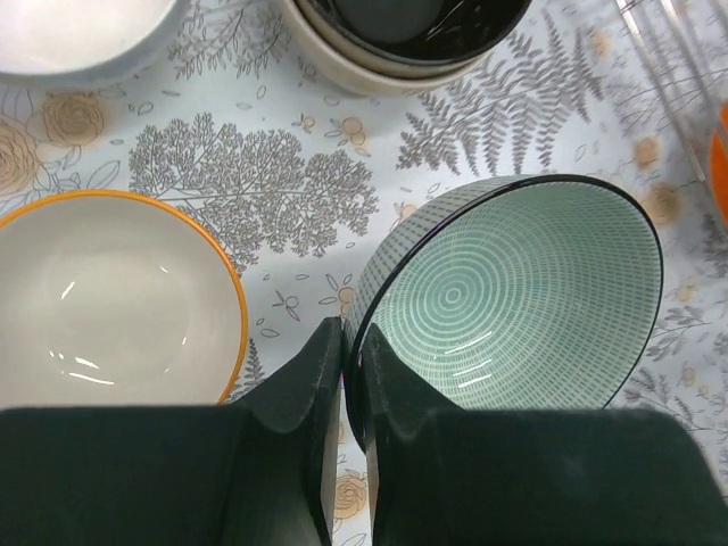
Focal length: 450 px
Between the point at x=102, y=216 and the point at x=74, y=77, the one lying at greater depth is the point at x=102, y=216.
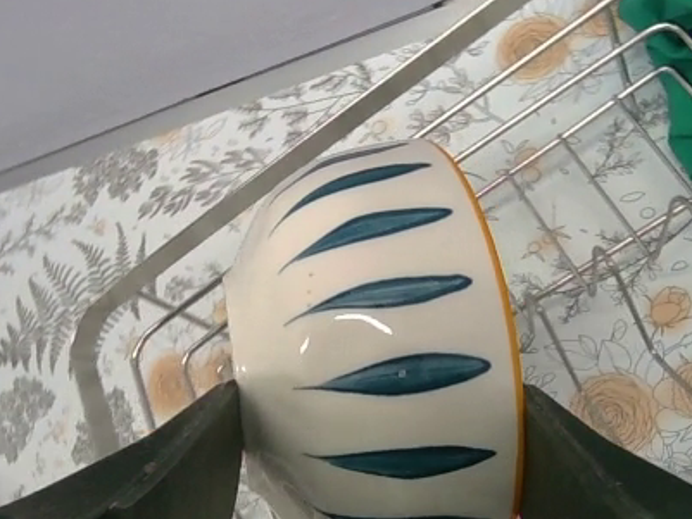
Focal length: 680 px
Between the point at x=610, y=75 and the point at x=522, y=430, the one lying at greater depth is the point at x=610, y=75.
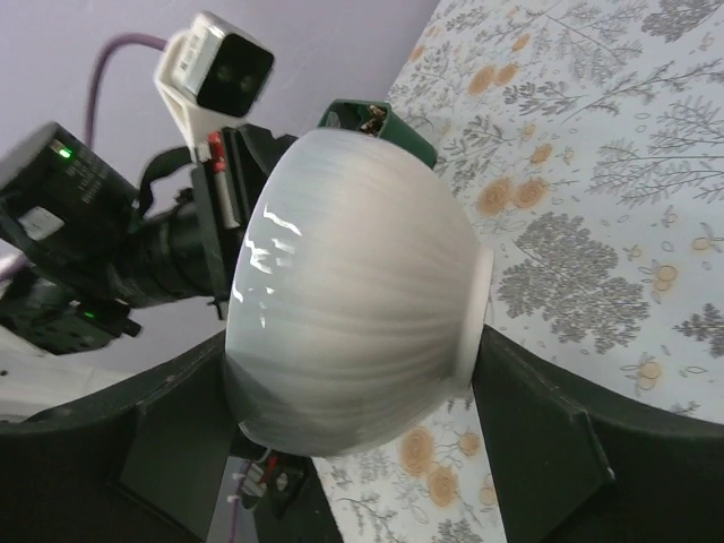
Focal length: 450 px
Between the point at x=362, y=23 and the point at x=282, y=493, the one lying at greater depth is the point at x=362, y=23.
